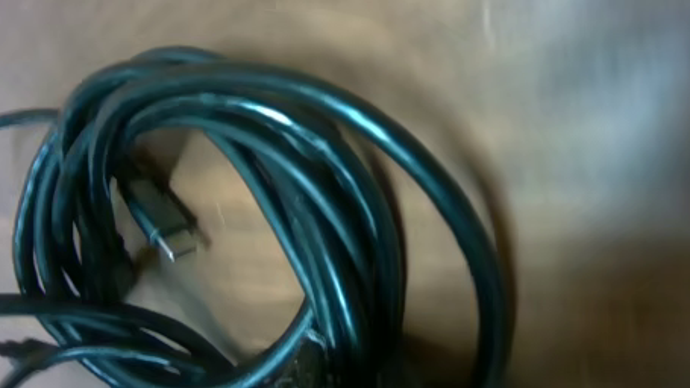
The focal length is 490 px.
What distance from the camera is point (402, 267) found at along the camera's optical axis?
0.312 ft

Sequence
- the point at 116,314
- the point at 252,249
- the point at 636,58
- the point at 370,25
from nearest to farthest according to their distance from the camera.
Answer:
the point at 636,58
the point at 370,25
the point at 252,249
the point at 116,314

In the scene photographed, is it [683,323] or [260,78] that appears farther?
[260,78]

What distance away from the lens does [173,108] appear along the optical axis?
10.5 cm

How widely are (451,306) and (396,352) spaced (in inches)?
0.51

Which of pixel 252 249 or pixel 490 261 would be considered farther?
pixel 252 249

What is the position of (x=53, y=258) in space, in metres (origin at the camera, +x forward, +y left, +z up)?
(0.153, 0.088, -0.019)

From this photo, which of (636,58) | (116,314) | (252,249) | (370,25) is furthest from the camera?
(116,314)

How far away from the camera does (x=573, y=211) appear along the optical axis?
0.070 m

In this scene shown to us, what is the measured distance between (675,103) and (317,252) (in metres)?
0.061

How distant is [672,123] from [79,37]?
6.34 inches

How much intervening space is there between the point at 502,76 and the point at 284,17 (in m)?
0.047

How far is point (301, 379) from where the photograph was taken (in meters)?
0.072

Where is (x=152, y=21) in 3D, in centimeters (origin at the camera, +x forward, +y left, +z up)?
(12.8, 4.9, 4.4)

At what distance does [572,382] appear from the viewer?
7.7 centimetres

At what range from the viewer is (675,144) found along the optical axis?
0.197ft

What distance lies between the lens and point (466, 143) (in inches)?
3.11

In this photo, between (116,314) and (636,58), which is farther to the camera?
(116,314)

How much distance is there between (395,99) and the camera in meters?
0.086

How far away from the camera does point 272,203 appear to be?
3.90 inches

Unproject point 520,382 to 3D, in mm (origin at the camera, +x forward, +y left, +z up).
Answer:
(83, -30, -32)

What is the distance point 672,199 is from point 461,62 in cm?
3.5

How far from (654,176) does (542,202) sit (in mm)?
16
